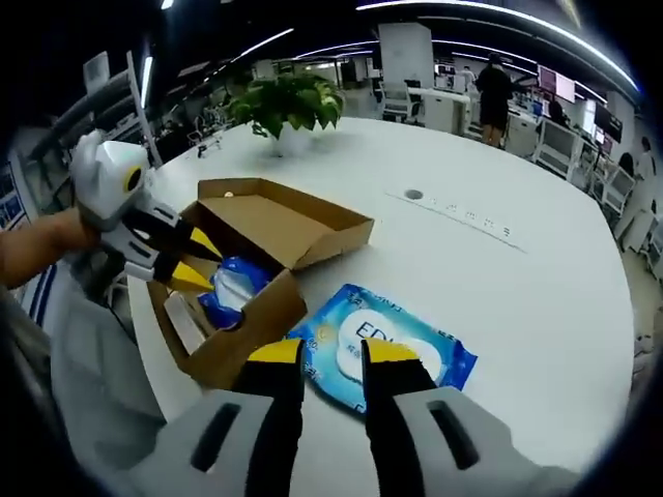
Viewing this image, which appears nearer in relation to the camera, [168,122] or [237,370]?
[237,370]

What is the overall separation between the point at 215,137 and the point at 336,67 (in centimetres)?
537.8

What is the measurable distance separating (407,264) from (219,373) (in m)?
0.284

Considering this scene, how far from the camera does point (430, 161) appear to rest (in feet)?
1.823

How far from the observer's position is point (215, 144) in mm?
989

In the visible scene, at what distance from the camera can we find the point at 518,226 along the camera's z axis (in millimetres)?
326

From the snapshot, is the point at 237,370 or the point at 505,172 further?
the point at 505,172

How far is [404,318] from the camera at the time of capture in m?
0.210

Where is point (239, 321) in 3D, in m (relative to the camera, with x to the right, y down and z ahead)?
(-0.086, 0.072, 0.183)

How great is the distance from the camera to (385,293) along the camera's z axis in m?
0.278

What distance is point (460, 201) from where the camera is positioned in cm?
40.3

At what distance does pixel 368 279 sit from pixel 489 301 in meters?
0.180

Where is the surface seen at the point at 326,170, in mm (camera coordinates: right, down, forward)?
(-14, -201, 565)

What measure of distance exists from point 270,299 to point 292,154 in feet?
1.977

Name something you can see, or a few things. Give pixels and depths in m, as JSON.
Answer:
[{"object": "potted plant", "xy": [290, 104], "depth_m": 0.537}, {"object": "white table", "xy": [497, 280], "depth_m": 0.257}, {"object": "open cardboard shoe box", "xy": [271, 220], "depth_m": 0.340}, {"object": "blue soft pack", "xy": [234, 285], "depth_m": 0.257}]

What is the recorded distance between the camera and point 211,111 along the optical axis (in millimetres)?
4856

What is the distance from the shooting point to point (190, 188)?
2.183ft

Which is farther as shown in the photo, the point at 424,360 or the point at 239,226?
the point at 239,226
